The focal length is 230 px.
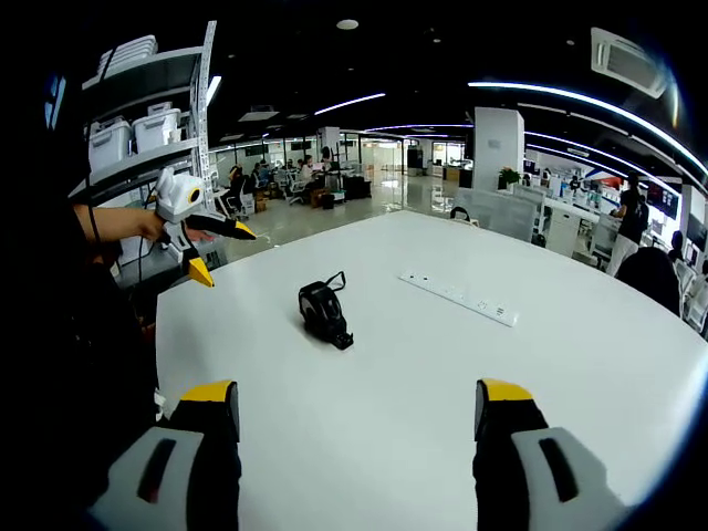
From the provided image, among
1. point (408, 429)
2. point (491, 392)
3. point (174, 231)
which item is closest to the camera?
point (491, 392)

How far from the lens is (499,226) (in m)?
0.934

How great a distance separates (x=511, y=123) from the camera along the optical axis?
139.14 inches

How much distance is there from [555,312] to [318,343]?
52.8 centimetres

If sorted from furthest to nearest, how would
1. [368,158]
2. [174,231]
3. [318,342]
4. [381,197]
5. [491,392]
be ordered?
[368,158]
[381,197]
[318,342]
[174,231]
[491,392]

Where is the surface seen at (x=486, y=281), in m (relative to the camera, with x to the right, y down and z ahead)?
(0.326, 0.023, 0.532)

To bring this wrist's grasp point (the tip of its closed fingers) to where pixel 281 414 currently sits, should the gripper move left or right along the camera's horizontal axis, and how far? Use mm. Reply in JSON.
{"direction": "left", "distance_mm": 104}

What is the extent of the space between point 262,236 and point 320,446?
3.433 metres

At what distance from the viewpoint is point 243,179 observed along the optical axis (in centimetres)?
393.0

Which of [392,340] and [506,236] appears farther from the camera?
[506,236]

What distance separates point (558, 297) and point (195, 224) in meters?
0.822

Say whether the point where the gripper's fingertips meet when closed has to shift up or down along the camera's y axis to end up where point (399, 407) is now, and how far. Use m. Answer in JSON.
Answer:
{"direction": "down", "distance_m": 0.113}

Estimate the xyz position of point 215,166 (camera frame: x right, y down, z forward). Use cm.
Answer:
(-369.6, -274.4, 479.1)

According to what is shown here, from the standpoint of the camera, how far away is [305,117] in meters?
4.972

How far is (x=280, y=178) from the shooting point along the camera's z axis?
5345 mm

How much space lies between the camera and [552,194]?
3.093 metres

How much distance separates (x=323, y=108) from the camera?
463.2 centimetres

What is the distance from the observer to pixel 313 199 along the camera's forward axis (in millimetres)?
4598

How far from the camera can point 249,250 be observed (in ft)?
9.462

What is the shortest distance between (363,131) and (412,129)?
4.139 ft

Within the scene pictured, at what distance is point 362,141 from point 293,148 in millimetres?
1892

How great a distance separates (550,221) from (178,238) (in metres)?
3.333

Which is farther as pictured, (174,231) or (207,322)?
(207,322)

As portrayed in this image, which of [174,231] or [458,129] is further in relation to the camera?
[458,129]

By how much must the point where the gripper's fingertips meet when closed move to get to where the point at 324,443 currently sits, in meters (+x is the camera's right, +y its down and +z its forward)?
(-0.043, 0.140, 0.095)

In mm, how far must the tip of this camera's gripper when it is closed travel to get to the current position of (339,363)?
229

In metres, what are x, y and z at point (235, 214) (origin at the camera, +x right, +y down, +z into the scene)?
(-2.413, -1.147, 4.053)
